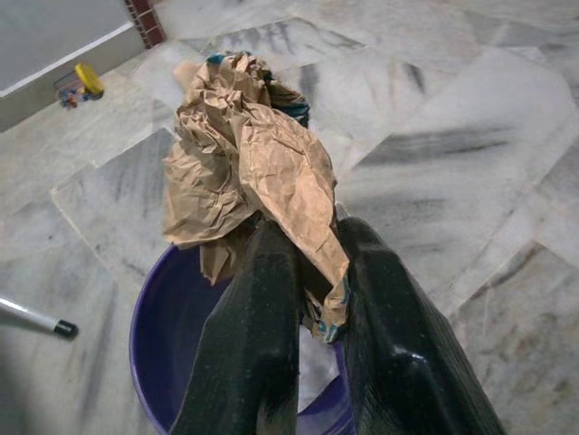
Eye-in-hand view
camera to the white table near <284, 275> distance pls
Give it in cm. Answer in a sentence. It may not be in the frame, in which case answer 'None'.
None

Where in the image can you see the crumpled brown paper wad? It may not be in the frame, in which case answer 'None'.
<248, 172>

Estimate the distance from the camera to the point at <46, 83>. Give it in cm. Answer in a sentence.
In this image, the depth of the point at <46, 83> is roughly 105.2 cm.

